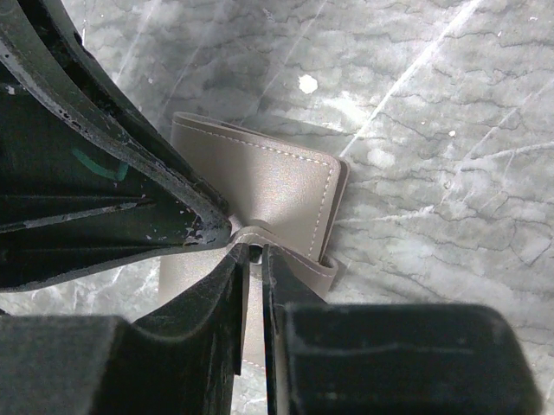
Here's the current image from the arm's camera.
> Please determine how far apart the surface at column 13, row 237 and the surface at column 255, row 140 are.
87 mm
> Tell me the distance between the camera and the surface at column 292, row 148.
142 mm
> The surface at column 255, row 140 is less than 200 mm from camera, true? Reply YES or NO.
YES
